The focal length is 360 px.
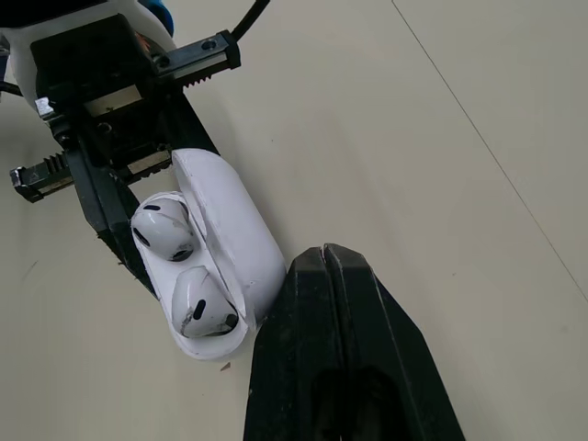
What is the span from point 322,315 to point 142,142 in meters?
0.114

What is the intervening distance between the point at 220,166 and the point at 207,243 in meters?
0.021

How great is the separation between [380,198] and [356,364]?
20.2 cm

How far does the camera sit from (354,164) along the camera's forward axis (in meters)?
0.263

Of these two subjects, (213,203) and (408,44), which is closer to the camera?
(213,203)

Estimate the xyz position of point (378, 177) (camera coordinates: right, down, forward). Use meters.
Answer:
(0.059, -0.032, 0.258)

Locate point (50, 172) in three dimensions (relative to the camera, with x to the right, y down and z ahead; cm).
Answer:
(-9.5, -1.9, 13.7)

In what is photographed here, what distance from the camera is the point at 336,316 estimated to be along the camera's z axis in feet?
0.220

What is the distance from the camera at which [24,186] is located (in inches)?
5.30

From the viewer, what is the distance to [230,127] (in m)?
0.277

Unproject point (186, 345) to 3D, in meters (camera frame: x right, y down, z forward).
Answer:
(-0.029, 0.032, 0.094)

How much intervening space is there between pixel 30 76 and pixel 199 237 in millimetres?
92

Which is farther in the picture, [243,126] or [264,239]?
[243,126]

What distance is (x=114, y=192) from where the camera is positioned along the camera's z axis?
0.122 metres

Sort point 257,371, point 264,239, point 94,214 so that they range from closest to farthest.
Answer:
point 257,371
point 264,239
point 94,214

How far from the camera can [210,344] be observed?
93mm

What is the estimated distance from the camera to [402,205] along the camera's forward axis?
24.9 cm

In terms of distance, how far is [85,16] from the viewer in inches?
4.78

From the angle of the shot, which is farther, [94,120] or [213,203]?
[94,120]

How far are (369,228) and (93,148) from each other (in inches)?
6.74

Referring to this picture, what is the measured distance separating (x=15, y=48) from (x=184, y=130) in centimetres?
6.1

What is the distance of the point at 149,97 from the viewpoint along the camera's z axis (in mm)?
134

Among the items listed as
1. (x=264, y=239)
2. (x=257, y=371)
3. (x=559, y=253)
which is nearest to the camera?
(x=257, y=371)
